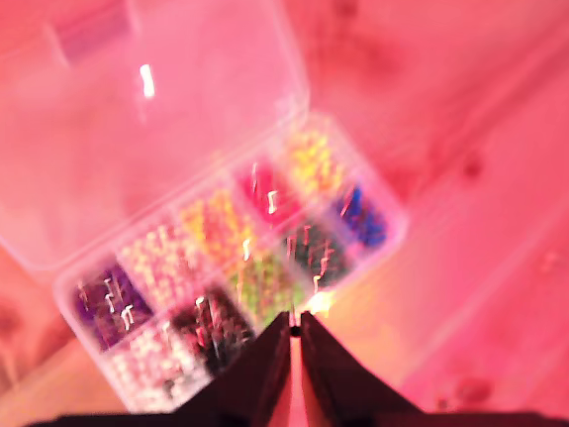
Less than 0.29m from the camera: is that where the point at column 317, row 75 is? Format: JSON Answer: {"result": true}
Camera-to-point at column 216, row 31 range? Use m. Format: JSON Answer: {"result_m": 0.225}
Next, the distance between the point at column 317, row 75 and the point at column 89, row 371. Use m. Format: JSON Answer: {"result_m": 0.168}
Find the distance between the point at column 183, row 274 and the camera. Use m. Format: JSON Answer: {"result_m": 0.176}
If I drew a straight line from the point at column 216, row 31 to the point at column 183, row 274, how long would it be? Use m. Format: JSON Answer: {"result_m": 0.125}
Tell me the distance between the point at column 49, row 373 and the point at column 194, row 197. Use m. Format: JSON Answer: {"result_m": 0.087}
